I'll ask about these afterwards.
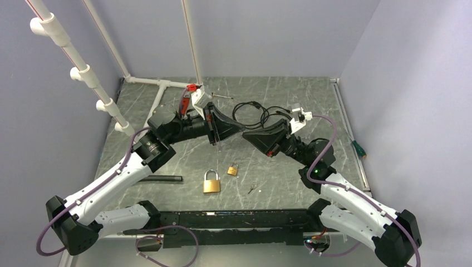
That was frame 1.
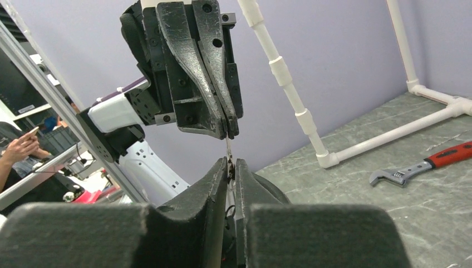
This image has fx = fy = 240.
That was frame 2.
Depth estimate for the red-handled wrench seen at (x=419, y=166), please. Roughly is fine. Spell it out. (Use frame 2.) Twenty inches
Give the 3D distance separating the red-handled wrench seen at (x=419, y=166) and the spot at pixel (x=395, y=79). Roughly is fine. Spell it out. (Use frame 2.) Sixteen inches
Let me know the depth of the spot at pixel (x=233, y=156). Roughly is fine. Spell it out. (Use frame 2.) Thirty-three inches
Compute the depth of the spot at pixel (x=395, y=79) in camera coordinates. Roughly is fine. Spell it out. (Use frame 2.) Thirty-two inches
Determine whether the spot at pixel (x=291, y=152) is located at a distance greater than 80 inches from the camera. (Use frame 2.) No
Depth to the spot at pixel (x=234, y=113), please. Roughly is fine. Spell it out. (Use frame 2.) Six inches
